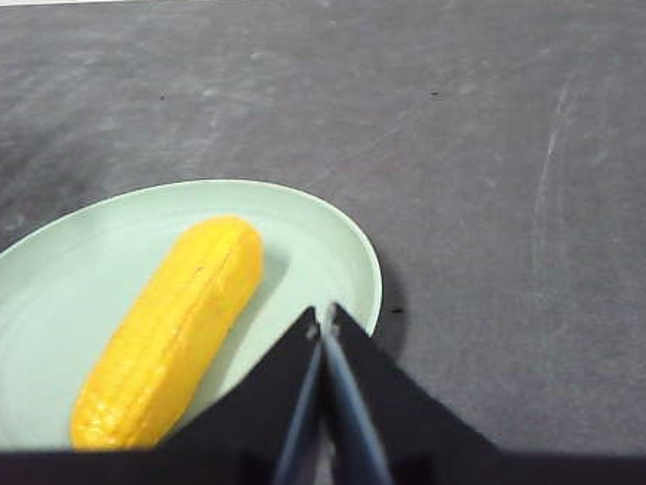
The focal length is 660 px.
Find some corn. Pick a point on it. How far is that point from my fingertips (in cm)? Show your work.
Where the fingertips would meet: at (323, 322), depth ~ 13.4 cm
Corn: at (173, 330), depth ~ 26.2 cm
Forward = object depth - fingertip depth = 26.2 - 13.4 = 12.8 cm
Right of the fingertips ~ -5.9 cm
Down from the fingertips ~ 2.8 cm
Distance = sqrt(forward**2 + right**2 + down**2) = sqrt(12.8**2 + (-5.9)**2 + 2.8**2) = 14.4 cm
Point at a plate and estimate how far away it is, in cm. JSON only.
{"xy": [19, 330], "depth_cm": 31.5}
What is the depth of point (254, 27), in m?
0.69
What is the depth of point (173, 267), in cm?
29.3
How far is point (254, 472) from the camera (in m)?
0.07
